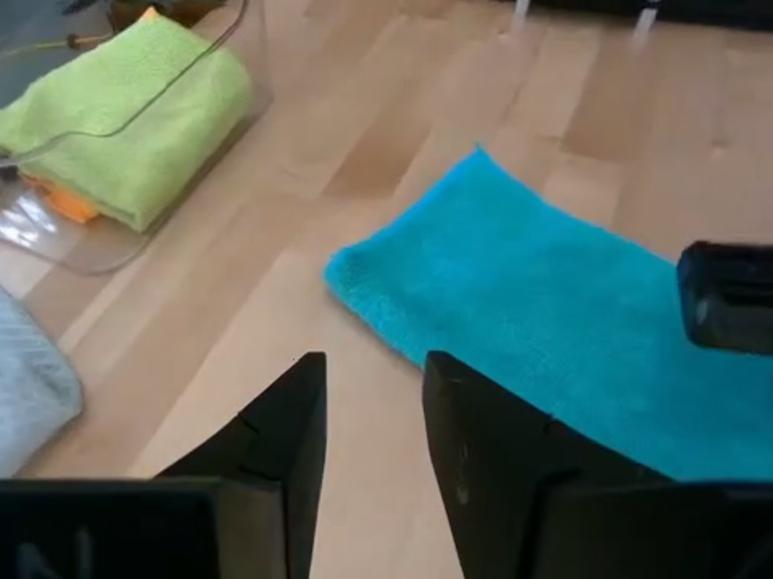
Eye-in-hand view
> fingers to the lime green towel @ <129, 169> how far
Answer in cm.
30.1 cm
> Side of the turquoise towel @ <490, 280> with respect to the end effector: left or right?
Right
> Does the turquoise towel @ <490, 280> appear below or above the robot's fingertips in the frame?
Above
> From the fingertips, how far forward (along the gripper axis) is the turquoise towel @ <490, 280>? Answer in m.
0.195 m
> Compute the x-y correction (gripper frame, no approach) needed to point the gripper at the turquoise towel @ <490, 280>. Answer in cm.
Right by 8.6 cm, then down by 4.1 cm
